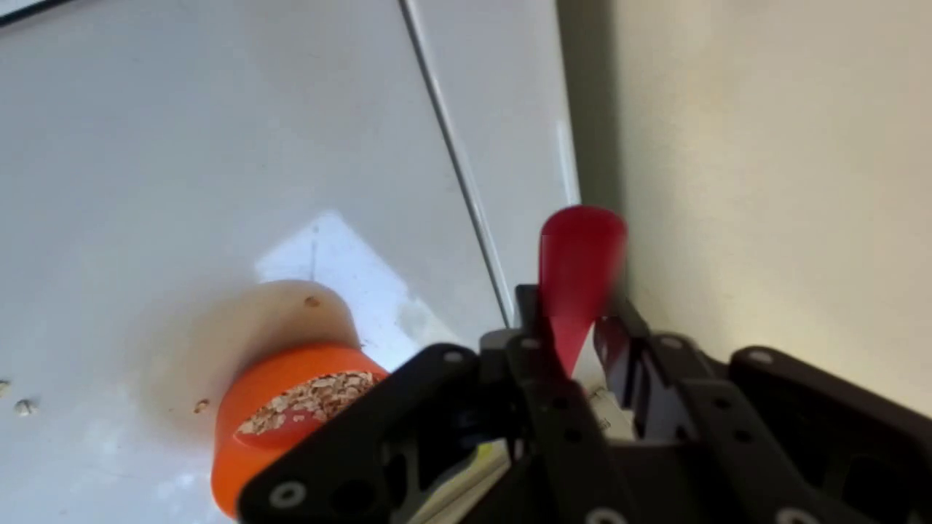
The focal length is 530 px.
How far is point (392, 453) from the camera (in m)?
0.095
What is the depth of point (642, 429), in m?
0.130
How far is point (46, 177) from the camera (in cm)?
21.7
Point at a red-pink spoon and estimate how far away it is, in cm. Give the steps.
Location: (582, 263)
Endpoints: (538, 286), (610, 294)
Span in pixels = √((610 − 538)² + (294 − 286)²) = 72 px
True span ≈ 2.0 cm
Distance from the camera = focal length × true span ÷ span in pixels = 530 × 2.0 ÷ 72 = 14.7 cm
